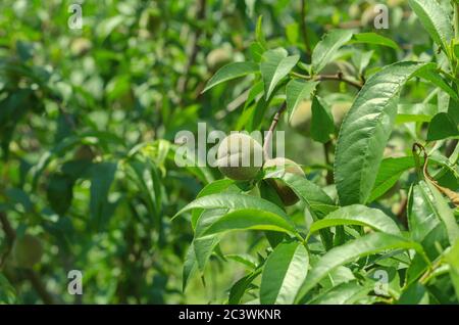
**Question:** Does the gap between the lens and the spot at pixel (368, 245) exceed 30 cm?
**Answer:** Yep

**Question:** distance from the thin twig at pixel (330, 79) to the unripe green peach at pixel (240, 156)? Round it.
**Answer:** Around 16 cm

**Question:** please estimate depth for the green leaf at pixel (368, 132)
Round it.
**Answer:** Around 71 cm

**Question:** Need depth of the unripe green peach at pixel (240, 156) from the camera. Round it.
**Answer:** Around 79 cm

**Question:** What's nearer the camera in this picture, the thin twig at pixel (330, 79) or the spot at pixel (350, 124)?
**Answer:** The spot at pixel (350, 124)

**Question:** Give me the depth of the spot at pixel (392, 81). Round it.
**Answer:** Around 73 cm

**Question:** Guess how far the spot at pixel (235, 142) is from the lens. Round it.
**Answer:** Around 82 cm

